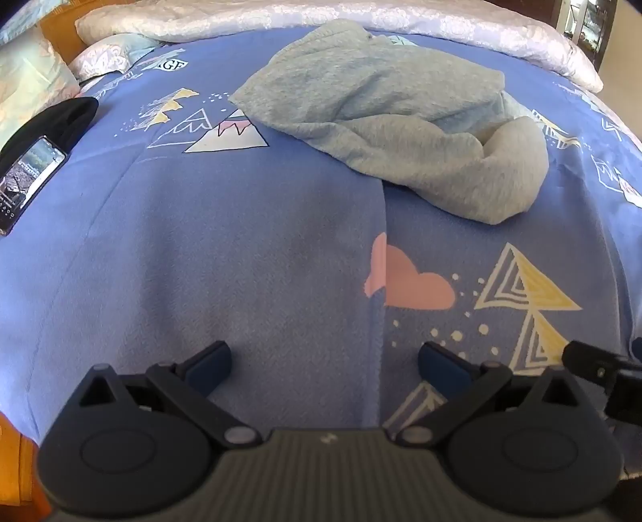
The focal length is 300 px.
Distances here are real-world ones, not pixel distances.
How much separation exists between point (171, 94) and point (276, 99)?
287mm

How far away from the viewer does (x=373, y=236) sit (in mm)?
191

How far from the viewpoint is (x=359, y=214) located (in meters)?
0.204

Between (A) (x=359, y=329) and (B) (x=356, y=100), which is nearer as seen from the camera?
(A) (x=359, y=329)

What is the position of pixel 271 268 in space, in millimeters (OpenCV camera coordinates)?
(-36, -3, 180)

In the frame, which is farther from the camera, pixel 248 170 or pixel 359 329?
pixel 248 170

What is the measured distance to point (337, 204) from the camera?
21.0 cm

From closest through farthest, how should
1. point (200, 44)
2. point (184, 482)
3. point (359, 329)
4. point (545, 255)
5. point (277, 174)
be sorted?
1. point (184, 482)
2. point (359, 329)
3. point (545, 255)
4. point (277, 174)
5. point (200, 44)

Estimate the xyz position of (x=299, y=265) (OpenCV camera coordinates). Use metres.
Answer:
(-0.018, -0.005, 0.181)

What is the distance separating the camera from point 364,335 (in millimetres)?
154

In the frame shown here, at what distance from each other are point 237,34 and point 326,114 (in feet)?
2.308

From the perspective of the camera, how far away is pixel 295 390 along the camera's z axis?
138 mm

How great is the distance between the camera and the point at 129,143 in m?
0.283

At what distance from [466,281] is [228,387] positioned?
151 millimetres

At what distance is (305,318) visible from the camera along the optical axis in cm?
16.1

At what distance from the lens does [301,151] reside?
0.252 meters

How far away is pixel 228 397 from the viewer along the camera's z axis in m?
0.135

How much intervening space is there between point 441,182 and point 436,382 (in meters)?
0.137

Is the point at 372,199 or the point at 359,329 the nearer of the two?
the point at 359,329

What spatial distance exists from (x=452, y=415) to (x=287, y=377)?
3.74 inches

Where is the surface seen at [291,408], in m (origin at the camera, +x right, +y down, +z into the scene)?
(-0.019, 0.065, 0.133)

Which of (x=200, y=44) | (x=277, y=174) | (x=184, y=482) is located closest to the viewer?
(x=184, y=482)

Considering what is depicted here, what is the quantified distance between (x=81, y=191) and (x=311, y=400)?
1.063 ft
